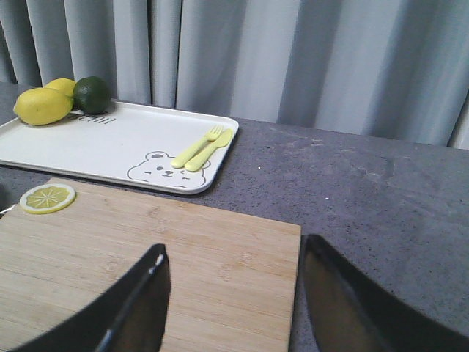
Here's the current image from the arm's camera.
Along the gripper's axis, how far is the cutting board @ (x=233, y=260) ahead of the jaws? around 209 millimetres
Does the slice @ (x=46, y=198) lie closer than 600 millimetres to the tips of the claw? yes
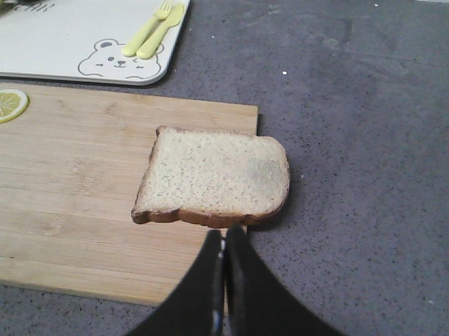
Along the gripper's axis, how far is the wooden board @ (x=75, y=152) ahead of the jaws? around 248 millimetres
Does the slice @ (x=15, y=101) lie closer than 860 millimetres to the tips of the claw? yes
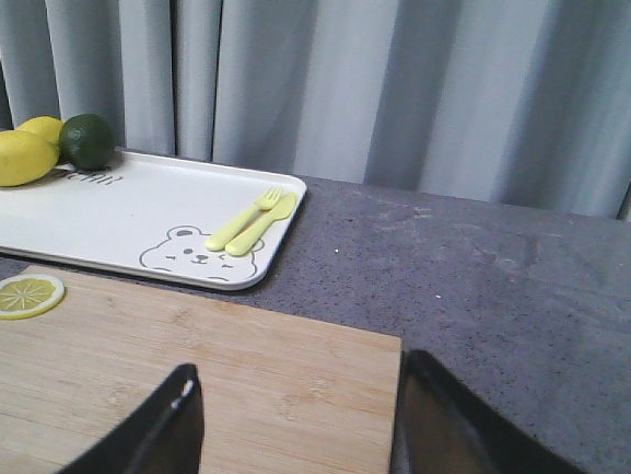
Along the gripper's axis, how far is the slice @ (x=21, y=296) ahead of the jaws? around 290 millimetres
Does the cutting board @ (x=301, y=391) lie closer than 100 millimetres to the tips of the claw? no
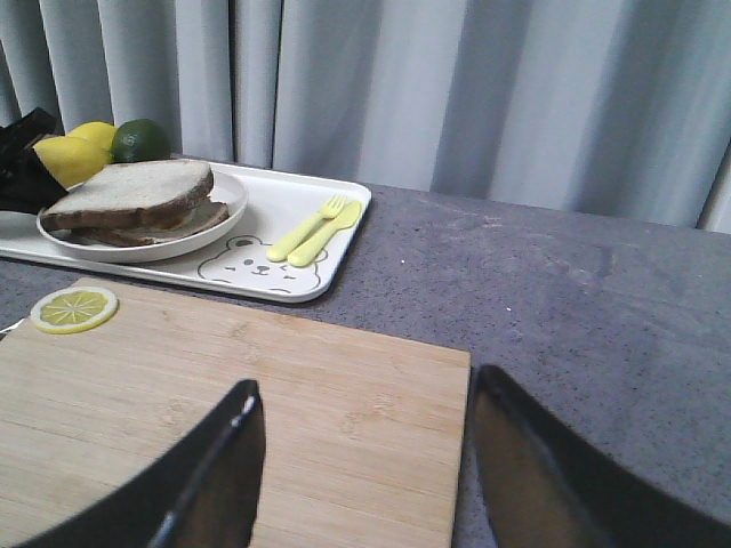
Along the gripper's axis, how far is the slice @ (x=72, y=308) ahead of the jaws? around 290 millimetres
Does the cutting board @ (x=363, y=408) lie closer than 450 millimetres to the tips of the claw? yes
